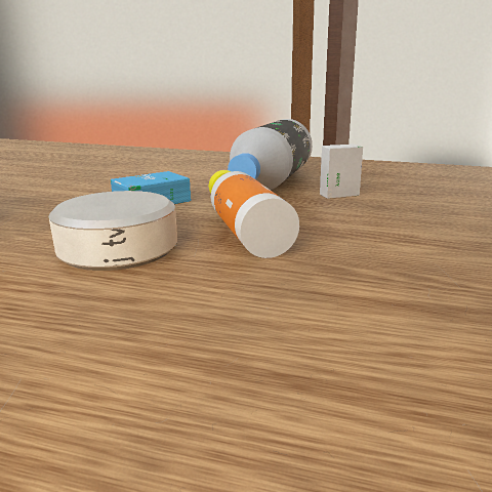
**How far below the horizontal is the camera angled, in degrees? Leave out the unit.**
21

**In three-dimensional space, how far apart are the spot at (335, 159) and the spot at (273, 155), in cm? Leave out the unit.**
6

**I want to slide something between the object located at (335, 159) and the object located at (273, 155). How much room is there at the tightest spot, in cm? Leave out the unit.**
3

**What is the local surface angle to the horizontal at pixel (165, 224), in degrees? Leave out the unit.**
90

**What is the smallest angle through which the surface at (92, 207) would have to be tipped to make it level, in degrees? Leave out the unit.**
0

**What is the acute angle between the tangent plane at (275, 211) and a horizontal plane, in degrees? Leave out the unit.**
90

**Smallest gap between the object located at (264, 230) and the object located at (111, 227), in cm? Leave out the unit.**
4

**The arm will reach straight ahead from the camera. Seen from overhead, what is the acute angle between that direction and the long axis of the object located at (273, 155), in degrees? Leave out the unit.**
20

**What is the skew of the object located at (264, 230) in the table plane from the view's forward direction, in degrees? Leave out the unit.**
16

